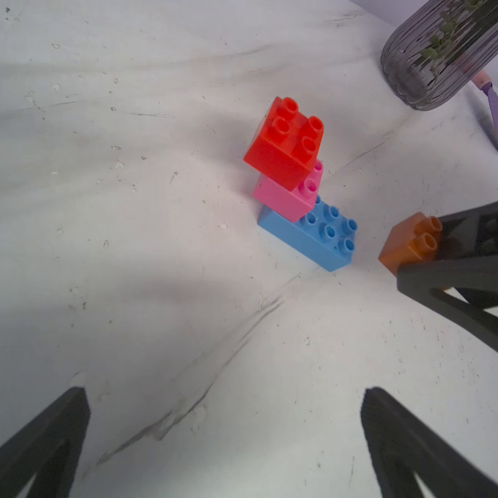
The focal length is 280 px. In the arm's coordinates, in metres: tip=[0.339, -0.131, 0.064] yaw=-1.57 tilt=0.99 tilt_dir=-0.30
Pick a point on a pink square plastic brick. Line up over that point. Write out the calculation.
Pink square plastic brick: pixel (291, 203)
Going straight down, the gripper lands at: (189, 400)
Gap right in the image: about 0.044 m
Gap up in the image: about 0.093 m
Image right, in the arm's axes = (cos(yaw), sin(yaw)) = (cos(-1.57), sin(-1.57)) = (0.001, -1.000)
Image up, in the arm's axes = (-sin(yaw), cos(yaw)) = (1.000, 0.001)
Move = gap right * image right + gap up * image up = 0.044 * (0.001, -1.000) + 0.093 * (1.000, 0.001) = (0.093, -0.044) m
Target = tip + move = (0.339, -0.131) + (0.093, -0.044) = (0.432, -0.175) m
Length of the move = sqrt(0.093^2 + (-0.044)^2) = 0.103 m
Lined up before moving (within 0.02 m)? 0.103 >= 0.02, so no
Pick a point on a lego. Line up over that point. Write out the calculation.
Lego: pixel (286, 142)
Going straight down, the gripper lands at: (189, 400)
Gap right in the image: about 0.026 m
Gap up in the image: about 0.107 m
Image right, in the arm's axes = (cos(yaw), sin(yaw)) = (cos(-1.57), sin(-1.57)) = (0.001, -1.000)
Image up, in the arm's axes = (-sin(yaw), cos(yaw)) = (1.000, 0.001)
Move = gap right * image right + gap up * image up = 0.026 * (0.001, -1.000) + 0.107 * (1.000, 0.001) = (0.107, -0.026) m
Target = tip + move = (0.339, -0.131) + (0.107, -0.026) = (0.446, -0.157) m
Length of the move = sqrt(0.107^2 + (-0.026)^2) = 0.110 m
Lined up before moving (within 0.02 m)? 0.110 >= 0.02, so no
